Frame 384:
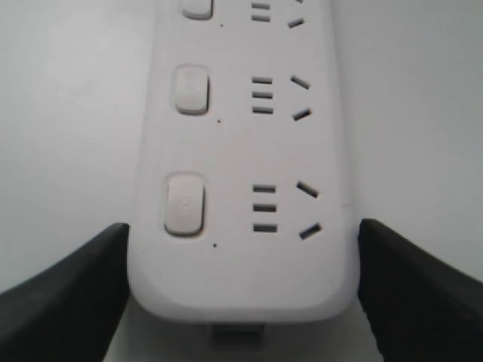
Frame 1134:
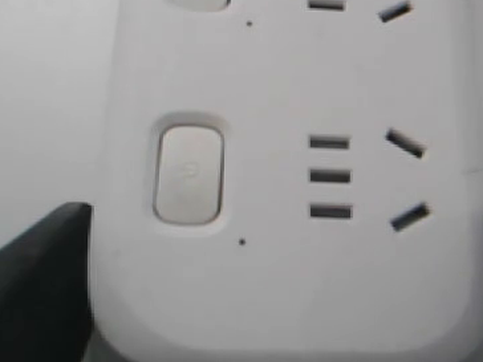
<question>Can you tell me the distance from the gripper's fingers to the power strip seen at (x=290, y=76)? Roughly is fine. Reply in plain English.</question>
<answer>The power strip seen at (x=290, y=76) is 4 cm away.</answer>
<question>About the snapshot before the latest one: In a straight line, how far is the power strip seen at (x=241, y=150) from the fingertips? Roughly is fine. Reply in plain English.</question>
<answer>Roughly 4 cm.</answer>
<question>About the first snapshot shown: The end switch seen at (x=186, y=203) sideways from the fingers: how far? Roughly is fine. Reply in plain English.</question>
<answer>Just about 2 cm left.</answer>
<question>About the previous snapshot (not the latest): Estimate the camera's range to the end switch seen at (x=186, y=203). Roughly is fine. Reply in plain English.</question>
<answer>That's 11 cm.</answer>
